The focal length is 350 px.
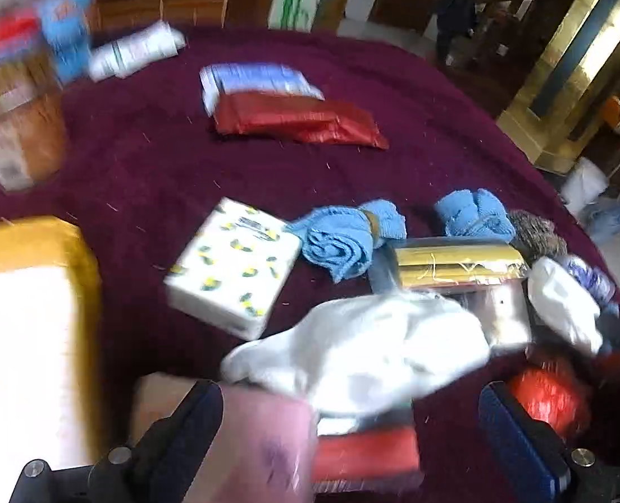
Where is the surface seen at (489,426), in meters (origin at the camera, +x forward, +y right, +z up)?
(0.085, 0.054, -0.053)

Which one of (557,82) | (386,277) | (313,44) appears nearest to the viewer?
(386,277)

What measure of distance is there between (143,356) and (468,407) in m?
0.19

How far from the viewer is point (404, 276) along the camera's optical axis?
0.20 meters

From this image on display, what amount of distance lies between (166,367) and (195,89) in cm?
32.4

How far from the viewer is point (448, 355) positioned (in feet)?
0.45

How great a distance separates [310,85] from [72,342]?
398mm

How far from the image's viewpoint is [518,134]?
5.952ft

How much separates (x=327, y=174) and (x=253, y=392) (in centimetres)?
20.6

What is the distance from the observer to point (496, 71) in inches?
101.12

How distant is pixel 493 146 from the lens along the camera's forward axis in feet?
1.35

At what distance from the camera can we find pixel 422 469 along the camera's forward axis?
14.9 centimetres

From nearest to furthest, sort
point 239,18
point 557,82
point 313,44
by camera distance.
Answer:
point 313,44 → point 239,18 → point 557,82

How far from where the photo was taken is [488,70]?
102.48 inches

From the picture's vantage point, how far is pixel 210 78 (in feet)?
1.25

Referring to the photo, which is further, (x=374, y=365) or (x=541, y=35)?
(x=541, y=35)

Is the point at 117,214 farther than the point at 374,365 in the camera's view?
Yes

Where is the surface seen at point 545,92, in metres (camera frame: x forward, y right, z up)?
(1.564, 1.365, 1.014)

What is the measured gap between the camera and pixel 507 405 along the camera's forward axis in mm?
79

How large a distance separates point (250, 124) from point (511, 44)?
3.56 meters

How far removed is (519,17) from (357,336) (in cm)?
379.3

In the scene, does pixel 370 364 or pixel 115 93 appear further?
pixel 115 93

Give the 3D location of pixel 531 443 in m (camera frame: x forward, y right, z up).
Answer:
(0.062, 0.054, -0.047)
